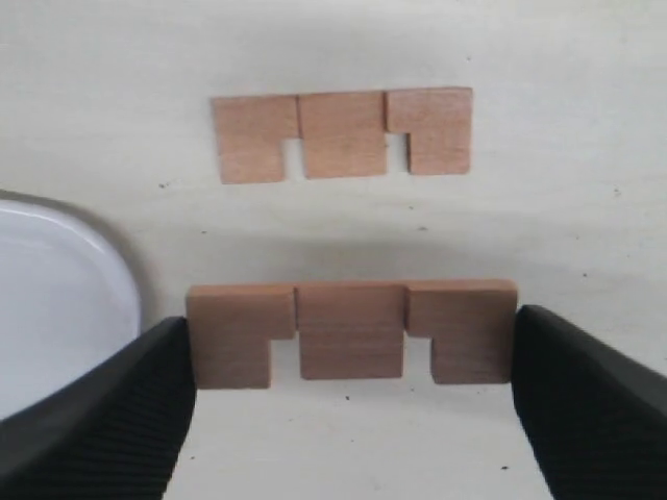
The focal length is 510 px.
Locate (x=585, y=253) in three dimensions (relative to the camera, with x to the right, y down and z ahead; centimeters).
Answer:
(8.3, 0.8, 16.9)

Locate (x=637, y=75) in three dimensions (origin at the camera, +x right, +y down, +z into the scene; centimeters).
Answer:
(9.0, -4.6, 15.3)

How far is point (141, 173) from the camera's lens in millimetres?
159

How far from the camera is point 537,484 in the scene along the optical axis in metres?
0.20

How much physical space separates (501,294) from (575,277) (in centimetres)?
7.1

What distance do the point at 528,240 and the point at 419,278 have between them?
1.47 inches

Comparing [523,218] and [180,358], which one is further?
[523,218]

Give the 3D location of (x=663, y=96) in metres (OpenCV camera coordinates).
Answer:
(0.099, -0.040, 0.155)

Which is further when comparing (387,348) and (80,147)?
(80,147)

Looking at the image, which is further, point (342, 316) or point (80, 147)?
point (80, 147)

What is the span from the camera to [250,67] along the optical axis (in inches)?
5.91

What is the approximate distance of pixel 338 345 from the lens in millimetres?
122

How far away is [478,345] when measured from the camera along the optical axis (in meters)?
0.12

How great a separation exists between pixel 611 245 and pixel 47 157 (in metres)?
0.18

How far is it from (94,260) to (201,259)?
31 millimetres

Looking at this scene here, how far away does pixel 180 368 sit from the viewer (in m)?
0.11

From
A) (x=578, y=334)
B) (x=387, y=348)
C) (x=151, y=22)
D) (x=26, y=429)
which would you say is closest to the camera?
(x=26, y=429)

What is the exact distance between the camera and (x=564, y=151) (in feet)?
0.52

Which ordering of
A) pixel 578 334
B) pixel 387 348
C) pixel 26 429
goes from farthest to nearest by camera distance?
pixel 387 348 > pixel 578 334 > pixel 26 429

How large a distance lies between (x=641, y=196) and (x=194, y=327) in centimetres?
14.1

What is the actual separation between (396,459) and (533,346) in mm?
105

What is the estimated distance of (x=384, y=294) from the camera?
0.389 feet

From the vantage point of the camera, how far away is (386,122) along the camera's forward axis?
153mm
